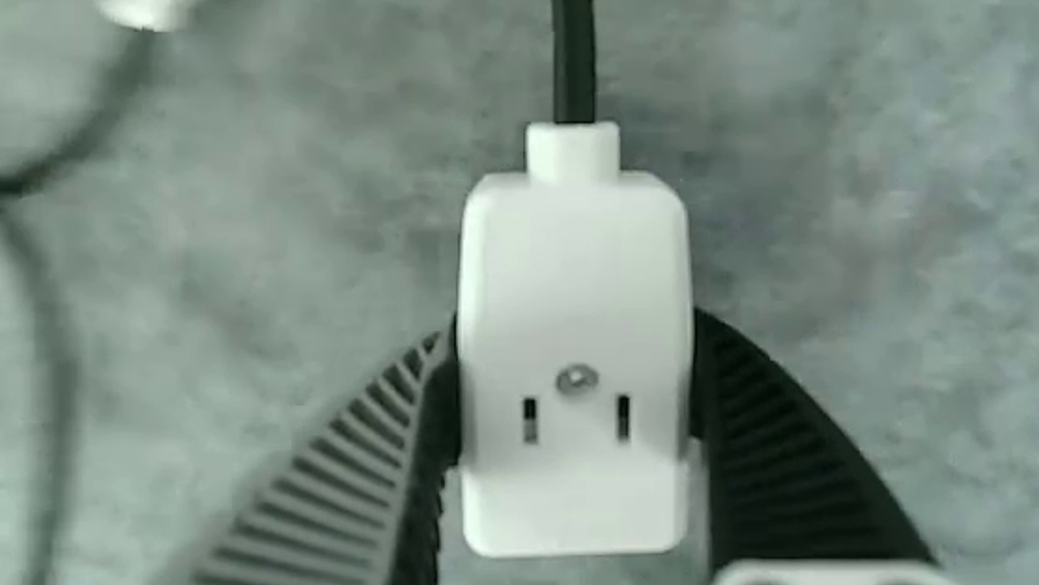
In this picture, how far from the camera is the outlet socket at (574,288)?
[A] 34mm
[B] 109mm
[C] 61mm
B

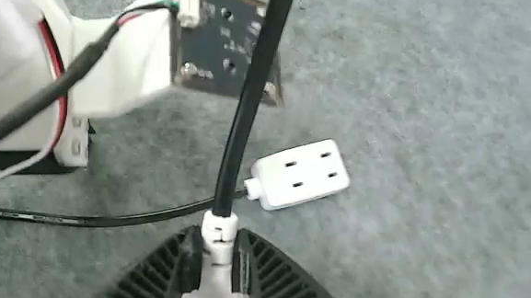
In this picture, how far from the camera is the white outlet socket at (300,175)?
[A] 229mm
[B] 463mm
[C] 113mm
A

